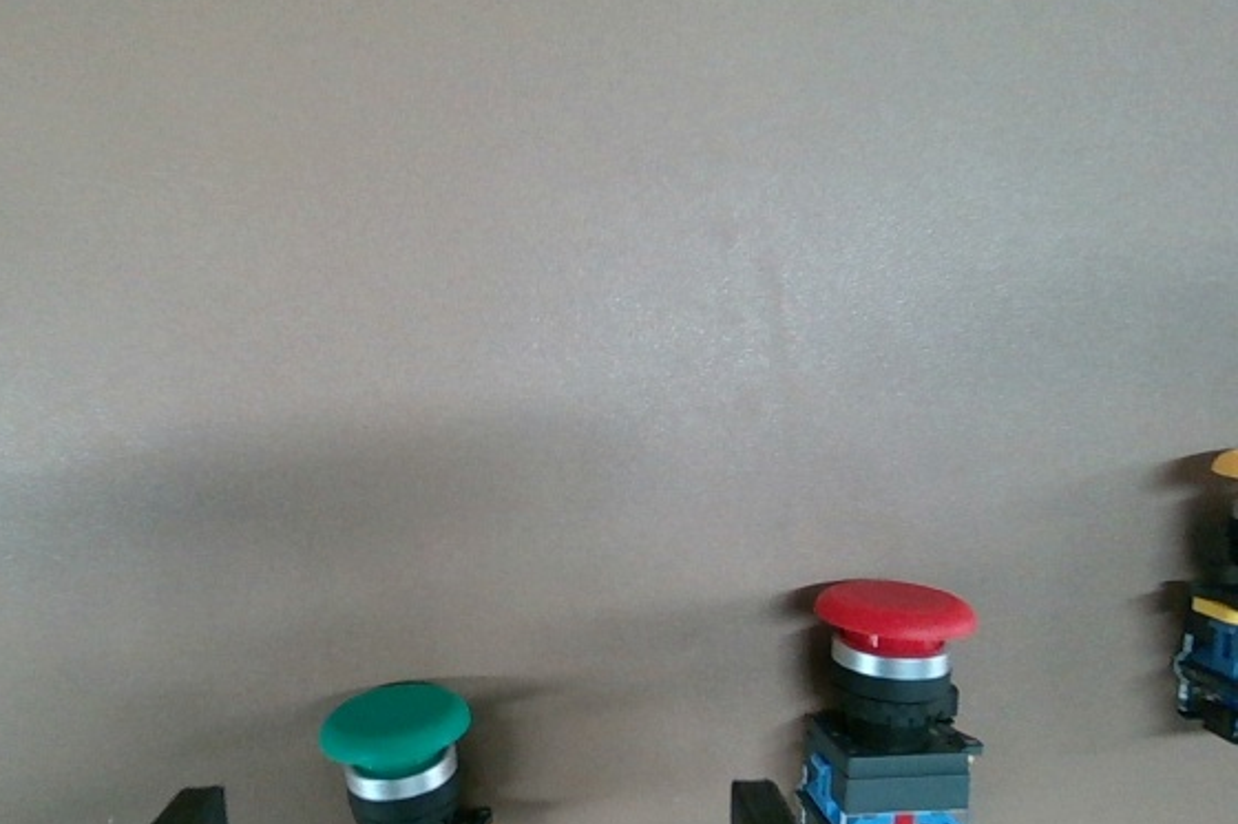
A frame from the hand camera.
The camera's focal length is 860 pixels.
When the wrist drifts left in the image from above the red-capped button @ 887,617, is it going away from or toward the green button @ 390,732?

toward

Which direction would be a mistaken instruction for sliding from the red-capped button @ 887,617 over to the green button @ 390,732 in this image, left or right?

right

